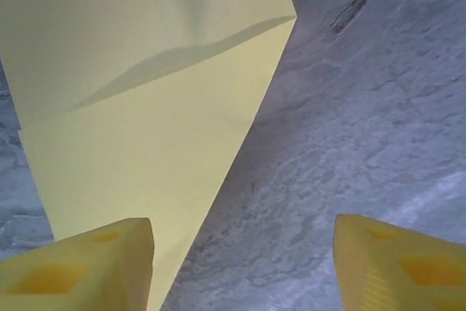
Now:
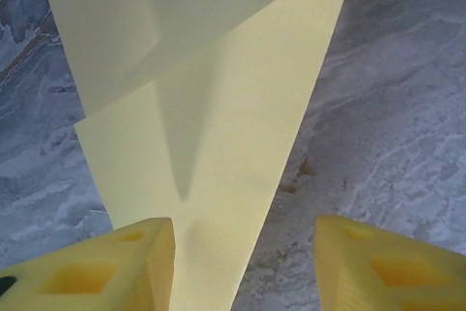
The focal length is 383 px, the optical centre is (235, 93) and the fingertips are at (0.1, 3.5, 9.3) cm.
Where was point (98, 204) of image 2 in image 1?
[24, 209]
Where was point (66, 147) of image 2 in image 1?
out of view
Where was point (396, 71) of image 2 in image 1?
[294, 99]
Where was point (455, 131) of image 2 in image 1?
[333, 146]
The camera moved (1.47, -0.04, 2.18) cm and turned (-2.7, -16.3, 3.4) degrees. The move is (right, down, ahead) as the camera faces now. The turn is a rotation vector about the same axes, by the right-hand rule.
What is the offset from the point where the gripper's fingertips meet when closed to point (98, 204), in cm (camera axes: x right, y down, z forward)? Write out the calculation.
Same point in image 1: (24, 209)
Lens distortion: small
With the camera's turn undone = (24, 209) rotated by (2.7, 16.3, -3.4) degrees = (157, 187)
Shift in x = 157 − 98 = 59 px
Pixels from centre = 157 − 235 = -78 px
Depth = (focal length × move right − pixels from centre × move ahead) ÷ shift = (383 × 1.47 − (-78) × 2.18) ÷ 59 = (563.01 − (-170.04)) ÷ 59 = 733.05 ÷ 59 = 12.4 cm
Right of the camera = (x − centre x) × depth ÷ focal length = (98 − 235) × 12.4 ÷ 383 = -4.4 cm
Down from the camera = (y − centre y) × depth ÷ focal length = (204 − 93) × 12.4 ÷ 383 = 3.6 cm
Offset = (right, down, depth) − fingertips = (-4.4, 3.6, 12.4) − (0.1, 3.5, 9.3) = (-4.5, 0.1, 3.1) cm
Between the fingers? no
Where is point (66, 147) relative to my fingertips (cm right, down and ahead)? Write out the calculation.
Same point in image 1: out of view, so can't triangulate
Estimated depth ≈ 13.2 cm
Right of the camera = (x − centre x) × depth ÷ focal length = (66 − 235) × 13.2 ÷ 383 = -5.8 cm
Down from the camera = (y − centre y) × depth ÷ focal length = (147 − 93) × 13.2 ÷ 383 = 1.9 cm
Offset = (right, down, depth) − fingertips = (-5.8, 1.9, 13.2) − (0.1, 3.5, 9.3) = (-5.9, -1.6, 3.9) cm
Between the fingers? no
